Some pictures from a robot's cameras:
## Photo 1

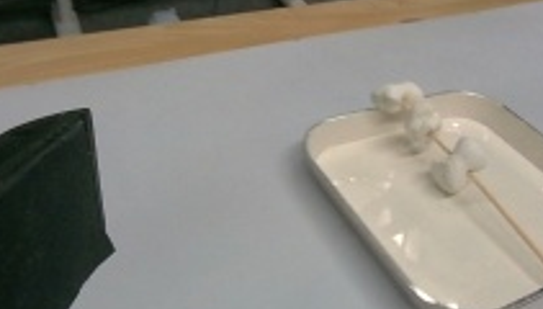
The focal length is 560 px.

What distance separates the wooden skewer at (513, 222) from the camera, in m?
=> About 0.298 meters.
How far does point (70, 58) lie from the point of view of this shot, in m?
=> 0.447 meters, roughly.
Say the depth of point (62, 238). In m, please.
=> Estimated at 0.082 meters.
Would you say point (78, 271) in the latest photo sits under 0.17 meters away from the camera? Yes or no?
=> Yes.
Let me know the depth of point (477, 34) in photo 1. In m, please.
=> The depth is 0.489 meters.
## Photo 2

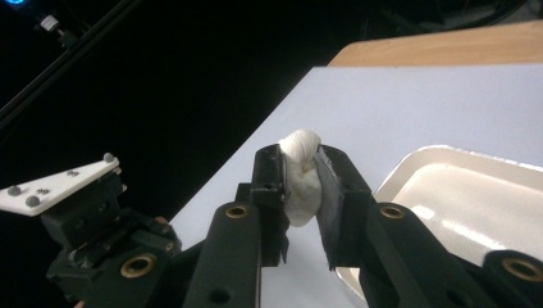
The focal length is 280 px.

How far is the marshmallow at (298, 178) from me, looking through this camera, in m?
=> Roughly 0.097 meters from the viewpoint.
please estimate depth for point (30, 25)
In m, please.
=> Close to 0.829 meters.
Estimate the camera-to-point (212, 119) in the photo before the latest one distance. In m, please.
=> 0.363 meters or so.
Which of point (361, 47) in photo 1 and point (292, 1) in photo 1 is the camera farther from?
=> Point (292, 1) in photo 1 is further away.
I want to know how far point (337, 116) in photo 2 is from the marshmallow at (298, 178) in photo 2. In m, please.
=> It's about 0.334 meters.
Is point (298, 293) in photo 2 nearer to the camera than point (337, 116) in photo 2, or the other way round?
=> Point (298, 293) in photo 2 is closer.
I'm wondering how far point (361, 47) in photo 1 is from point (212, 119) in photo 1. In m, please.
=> 0.158 meters or so.
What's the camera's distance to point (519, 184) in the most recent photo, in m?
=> Estimated at 0.207 meters.
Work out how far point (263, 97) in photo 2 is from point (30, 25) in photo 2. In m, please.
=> I'd say 0.773 meters.
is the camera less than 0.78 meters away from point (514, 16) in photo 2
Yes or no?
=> No.
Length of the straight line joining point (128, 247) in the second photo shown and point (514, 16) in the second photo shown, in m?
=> My estimate is 1.680 meters.
